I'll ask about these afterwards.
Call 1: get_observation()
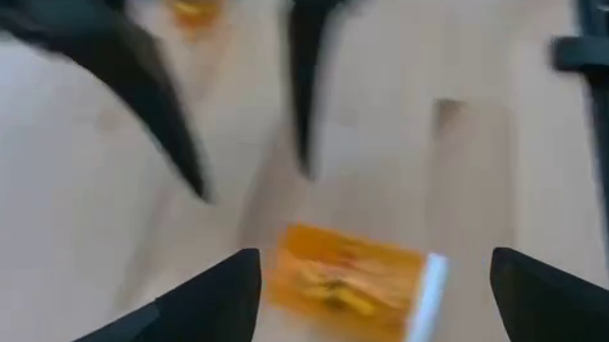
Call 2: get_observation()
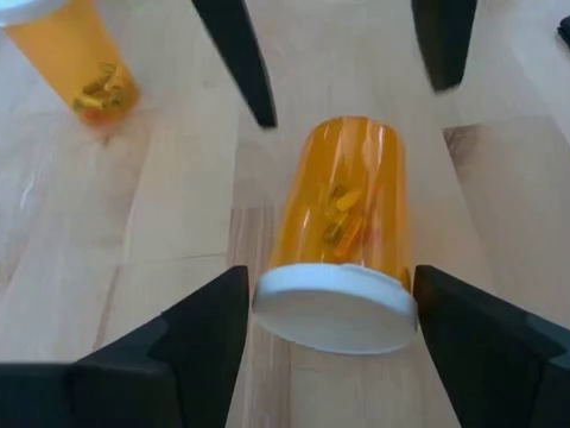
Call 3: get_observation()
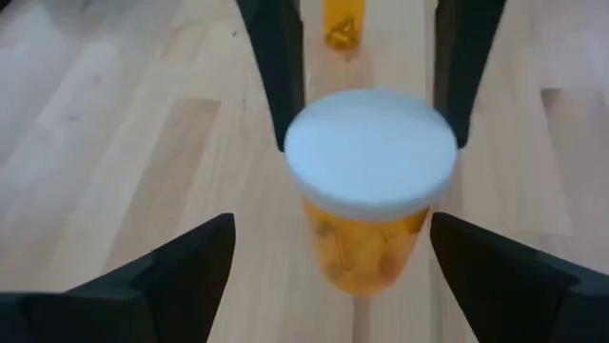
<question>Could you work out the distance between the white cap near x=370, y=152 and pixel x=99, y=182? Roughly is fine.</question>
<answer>270mm</answer>
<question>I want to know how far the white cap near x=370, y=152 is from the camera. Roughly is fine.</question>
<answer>78mm</answer>
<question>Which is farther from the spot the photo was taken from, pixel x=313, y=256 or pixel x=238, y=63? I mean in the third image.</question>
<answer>pixel x=238, y=63</answer>
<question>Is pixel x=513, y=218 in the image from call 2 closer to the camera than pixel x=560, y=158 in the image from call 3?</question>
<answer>yes</answer>
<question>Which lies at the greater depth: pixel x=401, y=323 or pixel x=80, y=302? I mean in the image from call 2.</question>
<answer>pixel x=80, y=302</answer>
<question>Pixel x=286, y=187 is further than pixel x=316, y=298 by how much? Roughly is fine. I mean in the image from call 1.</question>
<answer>33mm</answer>
